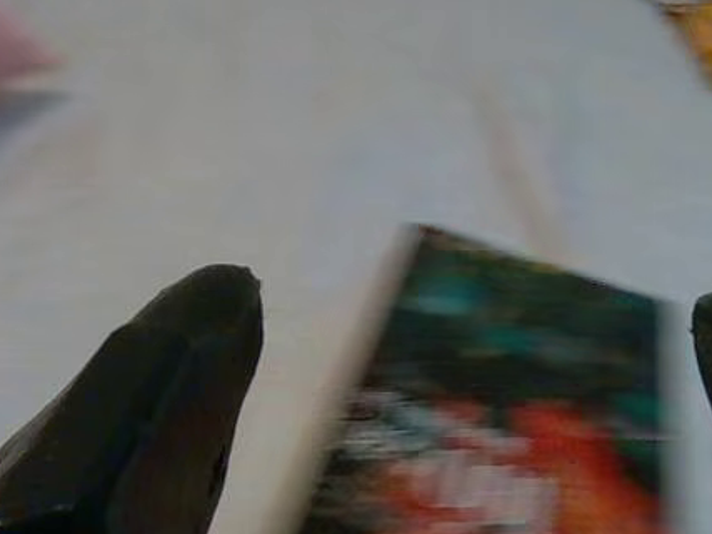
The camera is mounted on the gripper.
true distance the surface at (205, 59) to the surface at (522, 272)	0.343 metres
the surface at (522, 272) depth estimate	0.350 metres
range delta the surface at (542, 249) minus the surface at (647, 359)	0.074 metres
